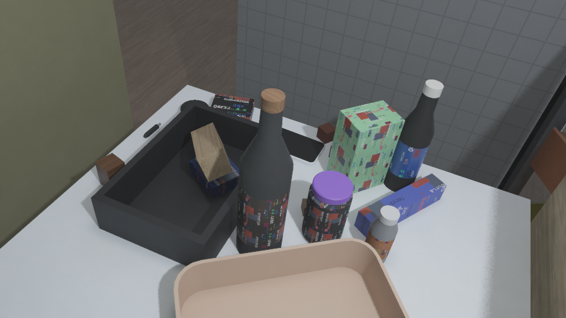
[request] does the box at <403, 201> exceed 10 inches in distance from the camera
[reply] Yep
[request] What's the depth to the bottle at <414, 139> (inches)? Just the number.
[reply] 30.9
[request] What's the depth to the block at <210, 152> (inches)? Just the number.
[reply] 29.6
[request] Find the distance between pixel <180, 217> and the camera. Give it in inches. Just the number.
[reply] 30.4
[request] Please give distance of pixel <391, 185> from the bottle at <414, 139>. Give it in inches. Just the number.
[reply] 4.8
[request] Estimate the distance between the camera and pixel <463, 68>. Give it in inches. Just the number.
[reply] 42.4
[request] Which is more close to camera, pixel <450, 178> or pixel <230, 237>?
[reply] pixel <230, 237>
[request] How far would I have to move to get from the block at <210, 152> to the box at <403, 201> in a straight line (inches)? Just the number.
[reply] 13.9
